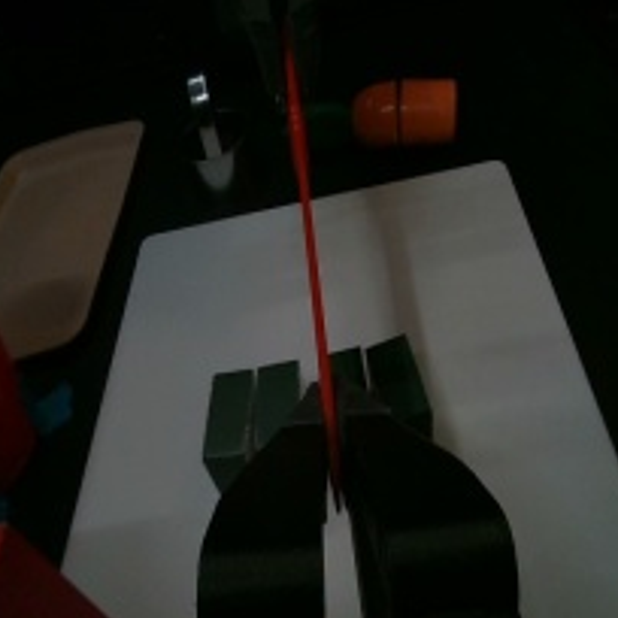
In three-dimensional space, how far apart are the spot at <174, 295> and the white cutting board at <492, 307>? approx. 20.0 cm
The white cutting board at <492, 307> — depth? approx. 25.6 cm
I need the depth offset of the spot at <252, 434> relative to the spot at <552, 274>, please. approx. -5.8 cm
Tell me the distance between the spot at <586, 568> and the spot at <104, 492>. approx. 22.5 cm
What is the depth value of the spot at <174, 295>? approx. 31.4 cm
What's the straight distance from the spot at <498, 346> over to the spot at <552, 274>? approx. 5.3 cm
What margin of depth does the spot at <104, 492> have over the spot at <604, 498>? approx. 5.2 cm
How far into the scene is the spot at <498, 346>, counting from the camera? approx. 24.0 cm
